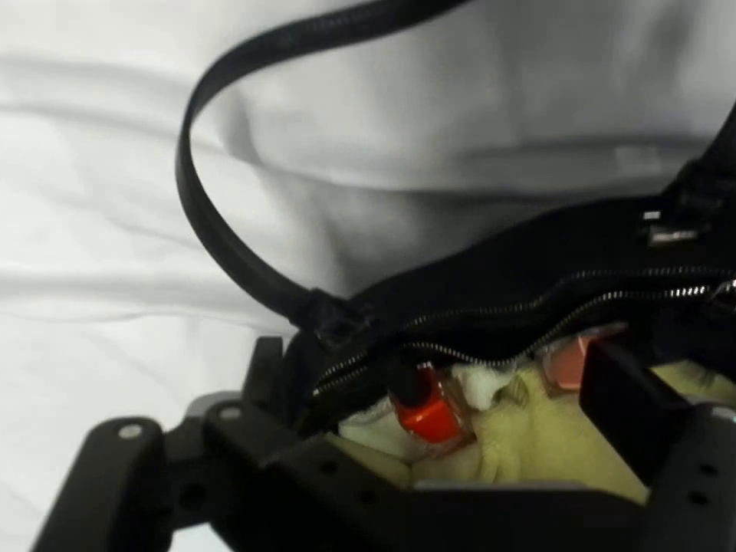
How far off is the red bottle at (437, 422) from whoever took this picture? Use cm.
around 27.6 cm
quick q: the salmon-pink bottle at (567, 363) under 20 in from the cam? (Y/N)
Y
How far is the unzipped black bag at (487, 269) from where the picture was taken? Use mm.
around 235 mm
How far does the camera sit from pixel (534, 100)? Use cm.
around 25.5 cm
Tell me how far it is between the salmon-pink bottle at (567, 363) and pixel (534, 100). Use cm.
around 12.2 cm
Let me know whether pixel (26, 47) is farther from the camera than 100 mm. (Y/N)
Y
